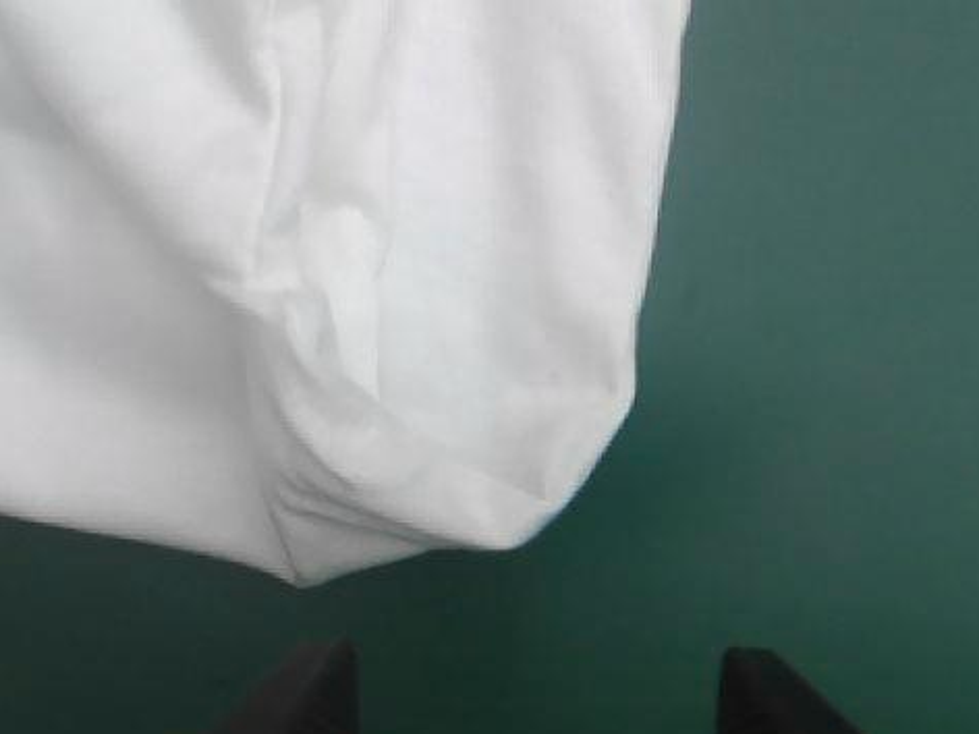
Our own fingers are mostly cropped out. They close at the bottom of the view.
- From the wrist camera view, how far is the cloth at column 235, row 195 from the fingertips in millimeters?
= 94
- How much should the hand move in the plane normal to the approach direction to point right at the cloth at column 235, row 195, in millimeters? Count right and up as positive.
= (-47, 54)
